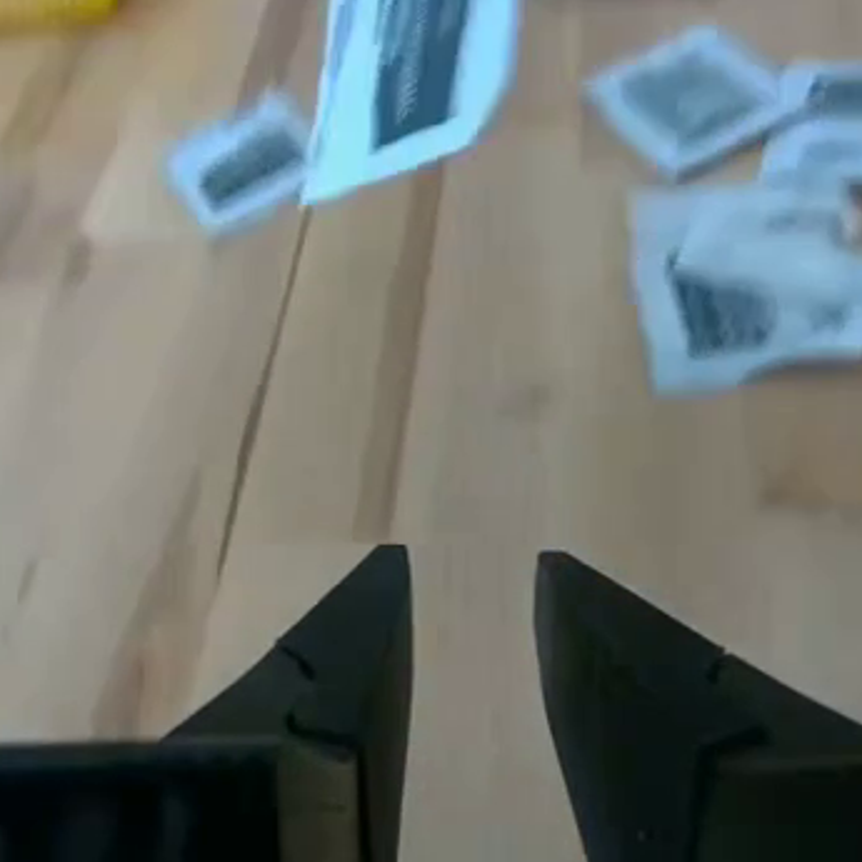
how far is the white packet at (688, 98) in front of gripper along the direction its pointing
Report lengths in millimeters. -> 190 mm along the approach axis.
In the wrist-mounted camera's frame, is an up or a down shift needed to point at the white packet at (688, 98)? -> Shift up, then it points at the white packet at (688, 98).
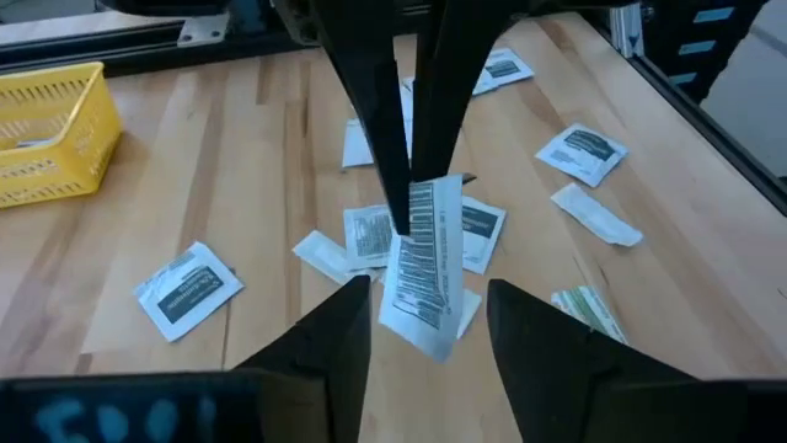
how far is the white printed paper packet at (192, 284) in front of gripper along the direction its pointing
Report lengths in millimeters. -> 127 mm along the approach axis.
